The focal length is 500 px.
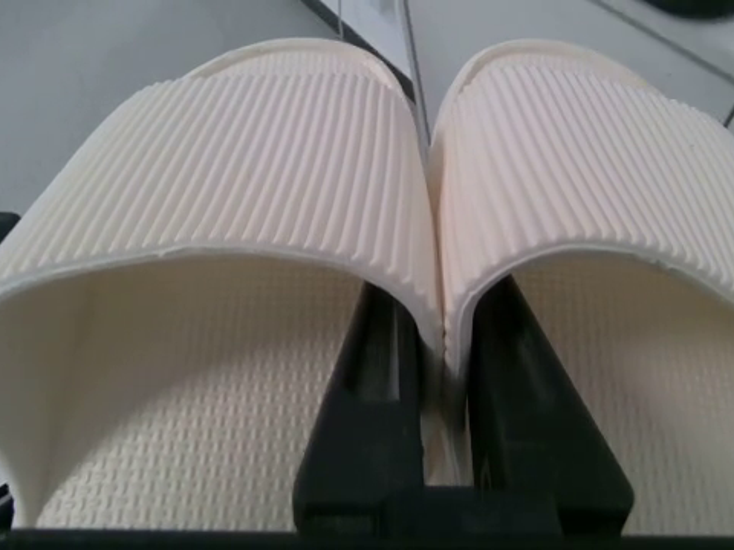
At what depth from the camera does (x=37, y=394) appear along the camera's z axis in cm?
12.2

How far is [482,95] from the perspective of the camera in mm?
143

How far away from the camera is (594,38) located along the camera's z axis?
26.2 cm

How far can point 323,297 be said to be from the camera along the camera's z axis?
13.1cm

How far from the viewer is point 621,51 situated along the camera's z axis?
0.823 ft

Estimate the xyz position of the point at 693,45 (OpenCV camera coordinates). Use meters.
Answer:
(0.152, -0.108, 0.221)

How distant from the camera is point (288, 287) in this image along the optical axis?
0.132 m

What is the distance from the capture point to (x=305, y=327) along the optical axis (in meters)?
0.128

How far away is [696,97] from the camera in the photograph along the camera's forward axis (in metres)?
0.230

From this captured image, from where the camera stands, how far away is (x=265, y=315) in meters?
0.130
